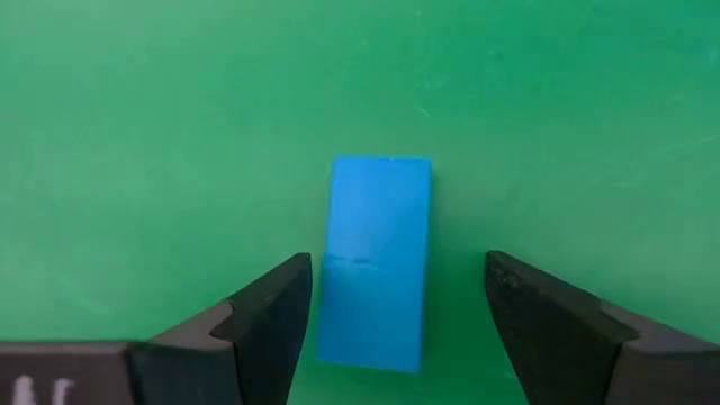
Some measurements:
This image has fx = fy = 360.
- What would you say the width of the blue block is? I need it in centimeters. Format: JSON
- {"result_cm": 2.9}
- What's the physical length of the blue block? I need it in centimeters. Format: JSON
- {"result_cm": 5.9}
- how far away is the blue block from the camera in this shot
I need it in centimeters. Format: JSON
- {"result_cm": 10.3}
